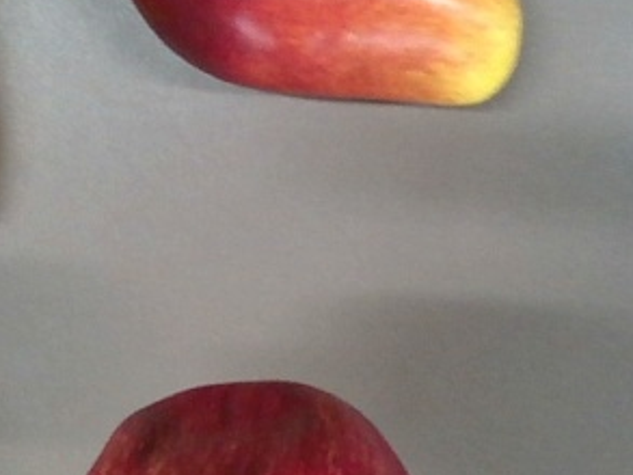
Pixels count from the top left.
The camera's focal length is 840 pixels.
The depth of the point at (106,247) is 11.6 inches.
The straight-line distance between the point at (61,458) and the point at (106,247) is 3.3 inches.
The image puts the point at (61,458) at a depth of 12.2 inches.
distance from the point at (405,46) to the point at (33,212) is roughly 5.7 inches
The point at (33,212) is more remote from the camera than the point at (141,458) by 6.3 inches.
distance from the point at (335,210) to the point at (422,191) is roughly 1.2 inches
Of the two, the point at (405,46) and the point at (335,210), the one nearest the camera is the point at (405,46).
